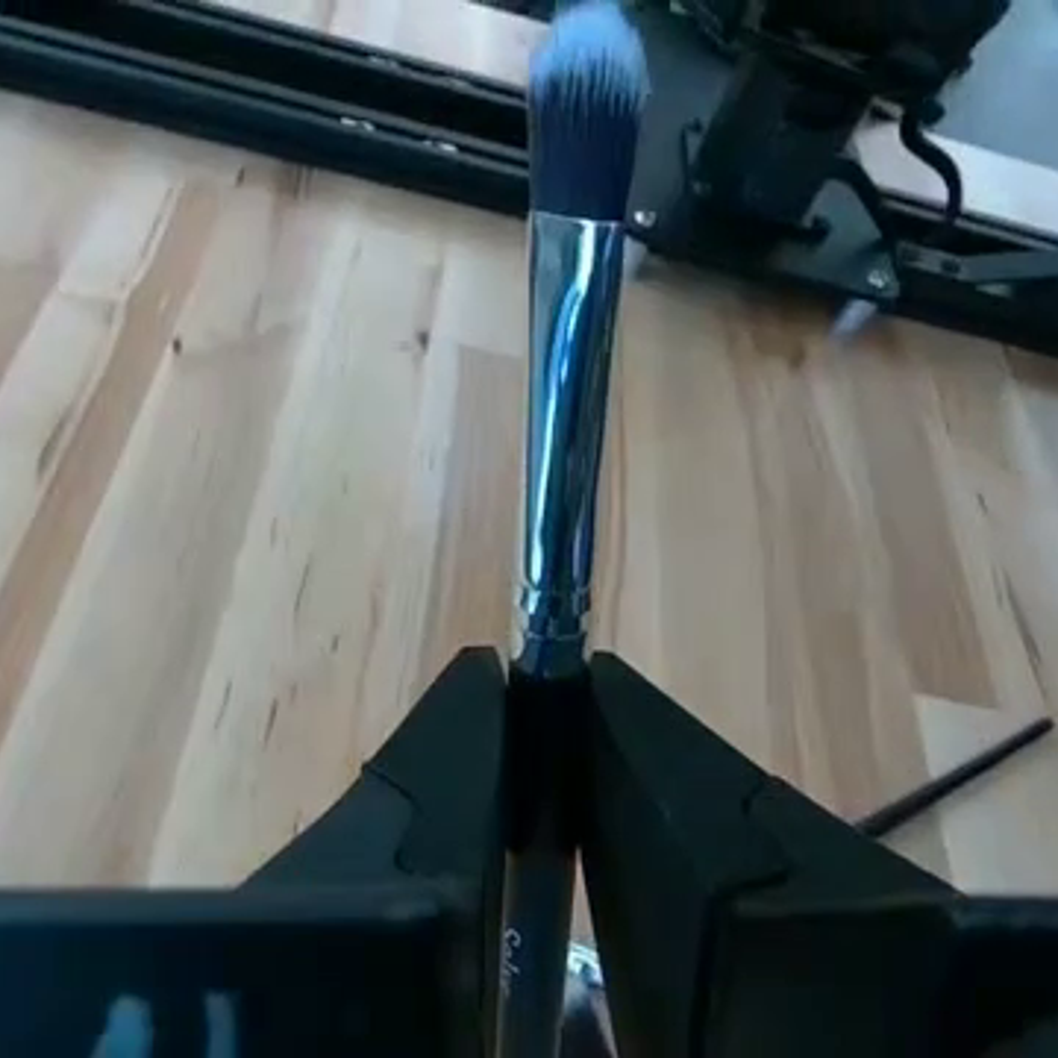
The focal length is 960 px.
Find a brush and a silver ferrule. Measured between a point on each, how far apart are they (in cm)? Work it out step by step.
Brush: at (586, 63), depth ≈ 7.3 cm
Silver ferrule: at (571, 245), depth ≈ 7.7 cm
Offset in the image plane ≈ 1.3 cm
Depth offset = 7.7 − 7.3 = 0.4 cm
Total distance = √(offset in the image plane² + depth offset²) = √(1.3² + 0.4²) = 1.4 cm
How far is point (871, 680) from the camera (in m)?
0.310
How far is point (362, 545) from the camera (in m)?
0.295
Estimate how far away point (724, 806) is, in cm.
7.0
